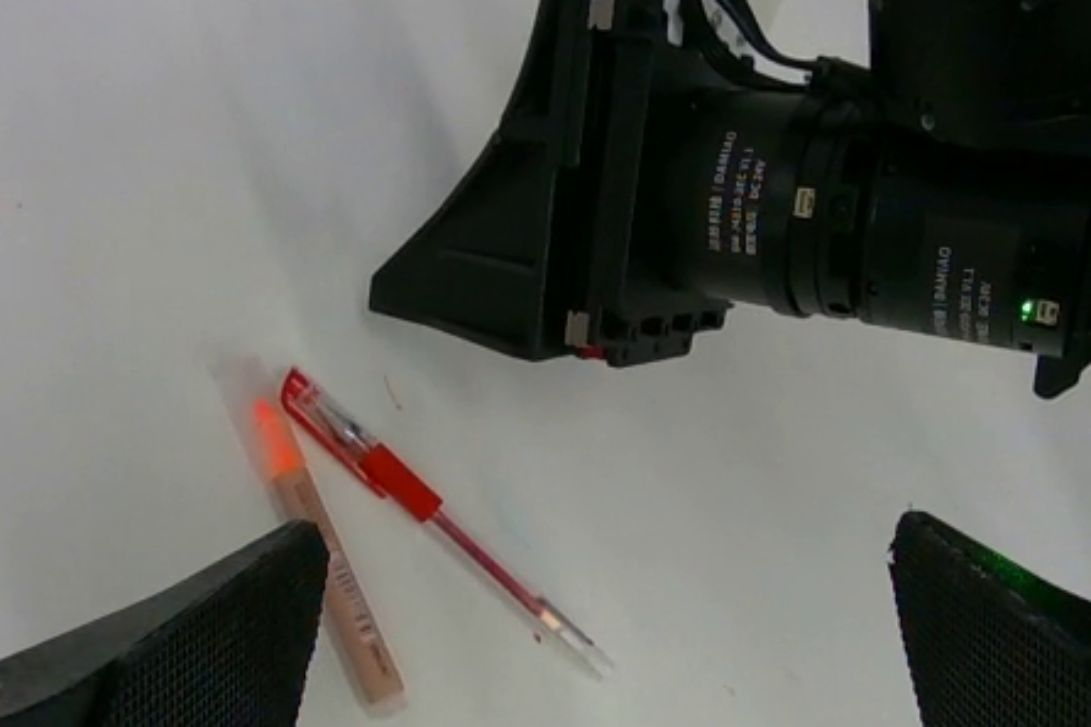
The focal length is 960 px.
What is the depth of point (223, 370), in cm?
30.5
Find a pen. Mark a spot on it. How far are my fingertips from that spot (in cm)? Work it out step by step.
Where the fingertips would meet: at (603, 537), depth ≈ 14.9 cm
Pen: at (346, 439), depth ≈ 31.5 cm
Forward = object depth − fingertip depth = 31.5 − 14.9 = 16.6 cm
Right of the fingertips ≈ -8.6 cm
Down from the fingertips ≈ -1.1 cm
Total distance = √(forward² + right² + down²) = √(16.6² + (-8.6)² + (-1.1)²) = 18.7 cm
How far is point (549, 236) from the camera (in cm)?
25.3
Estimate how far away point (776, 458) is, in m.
0.418
